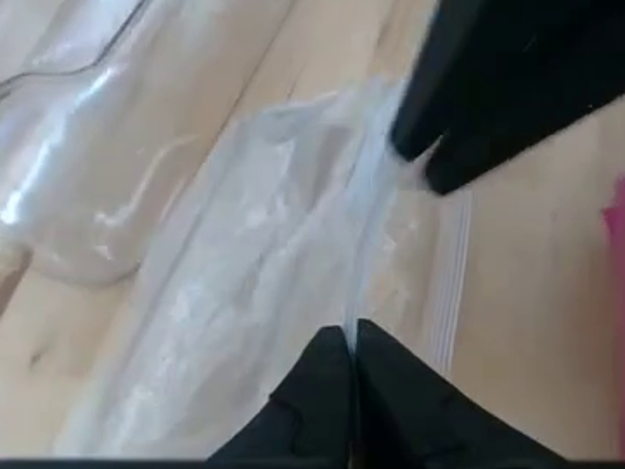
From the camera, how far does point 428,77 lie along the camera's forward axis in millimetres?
104

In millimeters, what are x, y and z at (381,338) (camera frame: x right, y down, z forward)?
(12, 18, 97)

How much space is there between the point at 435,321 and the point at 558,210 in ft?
0.211

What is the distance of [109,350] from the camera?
224mm

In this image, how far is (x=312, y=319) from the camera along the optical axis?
208mm

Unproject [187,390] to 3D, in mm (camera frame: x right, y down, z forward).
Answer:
(-47, 58, 206)

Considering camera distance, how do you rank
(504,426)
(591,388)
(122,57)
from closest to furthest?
(504,426), (591,388), (122,57)

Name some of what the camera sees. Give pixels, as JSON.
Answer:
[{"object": "clear plastic bag", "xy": [253, 269]}]

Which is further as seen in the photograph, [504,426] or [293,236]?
[293,236]

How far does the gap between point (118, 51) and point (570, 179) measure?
254 millimetres

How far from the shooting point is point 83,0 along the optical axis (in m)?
0.365

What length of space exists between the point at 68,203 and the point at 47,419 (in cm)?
10.7

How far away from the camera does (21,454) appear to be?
0.208 m

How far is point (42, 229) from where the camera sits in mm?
267

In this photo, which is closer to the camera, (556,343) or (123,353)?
(556,343)

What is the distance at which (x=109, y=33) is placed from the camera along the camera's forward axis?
33.8 centimetres

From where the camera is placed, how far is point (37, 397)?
22.0 cm
